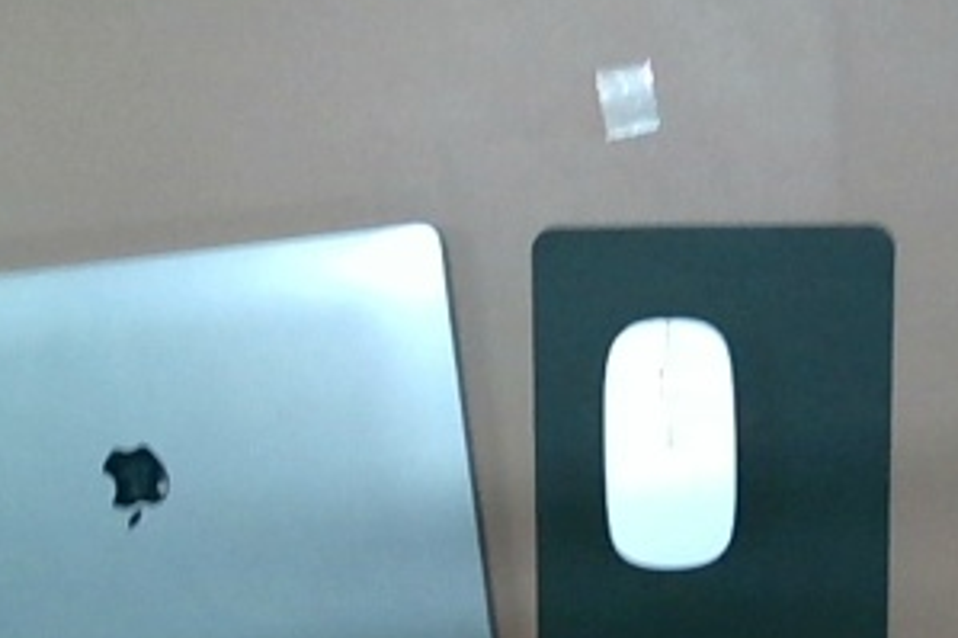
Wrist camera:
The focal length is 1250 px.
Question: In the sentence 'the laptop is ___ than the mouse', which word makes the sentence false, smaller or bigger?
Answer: smaller

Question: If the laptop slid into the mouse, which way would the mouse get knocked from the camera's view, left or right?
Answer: right

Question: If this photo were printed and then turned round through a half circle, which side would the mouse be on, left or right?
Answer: left

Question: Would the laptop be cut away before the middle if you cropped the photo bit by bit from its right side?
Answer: no

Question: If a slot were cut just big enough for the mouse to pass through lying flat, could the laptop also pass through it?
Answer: no

